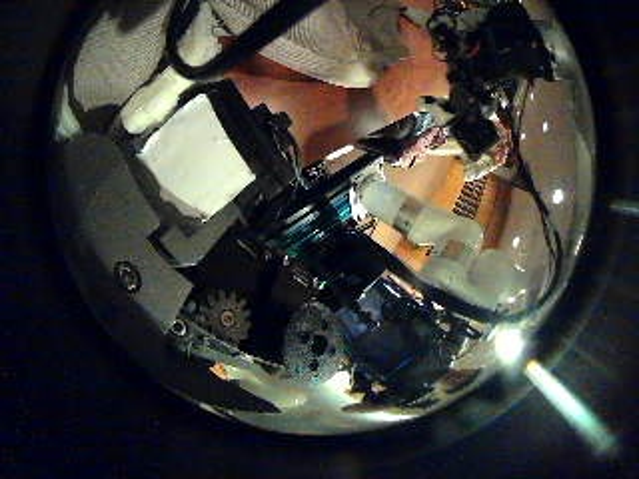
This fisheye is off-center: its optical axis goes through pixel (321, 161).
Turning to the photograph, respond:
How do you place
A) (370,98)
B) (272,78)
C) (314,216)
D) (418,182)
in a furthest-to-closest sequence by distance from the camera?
(418,182) → (314,216) → (370,98) → (272,78)

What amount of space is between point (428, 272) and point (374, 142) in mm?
734

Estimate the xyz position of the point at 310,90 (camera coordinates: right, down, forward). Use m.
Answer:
(-0.014, -0.088, 0.176)

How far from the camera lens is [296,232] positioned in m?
0.321

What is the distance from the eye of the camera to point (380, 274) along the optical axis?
29.4 cm

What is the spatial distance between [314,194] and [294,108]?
0.689 feet

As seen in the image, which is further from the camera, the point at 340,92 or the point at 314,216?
the point at 314,216

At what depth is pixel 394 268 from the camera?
8.91 inches

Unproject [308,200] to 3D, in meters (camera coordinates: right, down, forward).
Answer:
(-0.029, 0.084, 0.320)

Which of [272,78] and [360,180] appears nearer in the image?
[272,78]

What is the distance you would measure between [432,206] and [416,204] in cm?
3.9

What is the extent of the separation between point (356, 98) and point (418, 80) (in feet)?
0.779

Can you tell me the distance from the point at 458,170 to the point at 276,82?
634.2 centimetres

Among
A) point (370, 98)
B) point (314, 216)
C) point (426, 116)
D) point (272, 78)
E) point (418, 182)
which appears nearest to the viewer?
point (272, 78)

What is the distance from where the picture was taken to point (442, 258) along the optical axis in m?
0.191

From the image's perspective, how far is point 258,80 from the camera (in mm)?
139

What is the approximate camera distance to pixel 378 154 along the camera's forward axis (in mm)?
405

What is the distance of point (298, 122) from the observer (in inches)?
7.18

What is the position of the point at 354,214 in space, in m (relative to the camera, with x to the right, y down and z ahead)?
(0.094, 0.152, 0.416)

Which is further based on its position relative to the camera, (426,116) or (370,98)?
(426,116)

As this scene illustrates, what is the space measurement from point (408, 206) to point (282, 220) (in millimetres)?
270

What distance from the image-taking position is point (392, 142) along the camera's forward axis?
75.3 centimetres

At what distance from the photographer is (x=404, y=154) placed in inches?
26.73
